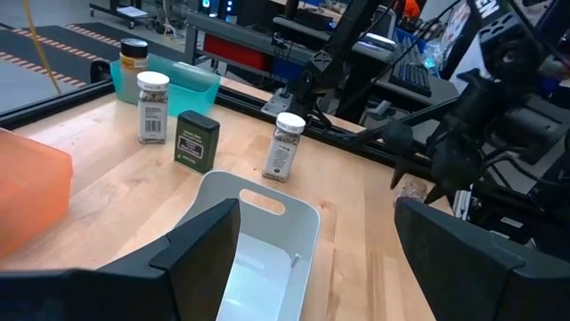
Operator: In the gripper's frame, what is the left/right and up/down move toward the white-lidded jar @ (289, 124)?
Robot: left: 0.8 cm; down: 3.8 cm
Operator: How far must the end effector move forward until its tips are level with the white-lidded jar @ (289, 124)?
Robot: 33.1 cm
